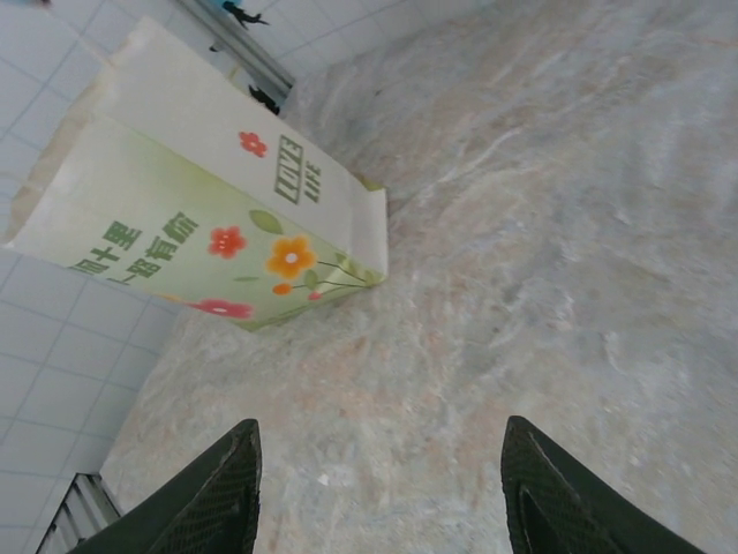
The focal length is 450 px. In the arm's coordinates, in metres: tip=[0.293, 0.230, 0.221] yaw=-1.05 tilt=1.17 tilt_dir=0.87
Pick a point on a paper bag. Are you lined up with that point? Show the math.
Paper bag: pixel (170, 189)
Going straight down, the gripper lands at: (640, 523)
Offset right in the picture ~ -0.188 m
Offset up in the picture ~ 0.198 m
Picture right, in the arm's axes = (cos(yaw), sin(yaw)) = (cos(-1.05), sin(-1.05)) = (0.498, -0.867)
Picture up, in the arm's axes = (-sin(yaw), cos(yaw)) = (0.867, 0.498)
Move = offset right * picture right + offset up * picture up = -0.188 * (0.498, -0.867) + 0.198 * (0.867, 0.498) = (0.078, 0.262) m
New position = tip + move = (0.293, 0.230) + (0.078, 0.262) = (0.371, 0.492) m
Length of the move = sqrt(0.078**2 + 0.262**2) = 0.273 m
Lined up (within 0.02 m)? 0.273 >= 0.02, so no
